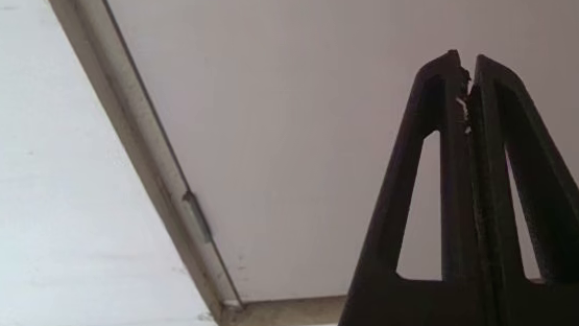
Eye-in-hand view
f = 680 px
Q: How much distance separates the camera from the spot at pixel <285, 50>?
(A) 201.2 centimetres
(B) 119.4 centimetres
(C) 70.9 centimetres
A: C
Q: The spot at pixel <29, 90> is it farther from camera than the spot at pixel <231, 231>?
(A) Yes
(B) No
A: B
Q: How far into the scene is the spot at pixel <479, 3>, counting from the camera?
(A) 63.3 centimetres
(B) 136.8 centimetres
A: A
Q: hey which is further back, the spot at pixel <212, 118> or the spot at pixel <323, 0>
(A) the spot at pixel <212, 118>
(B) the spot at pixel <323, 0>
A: A
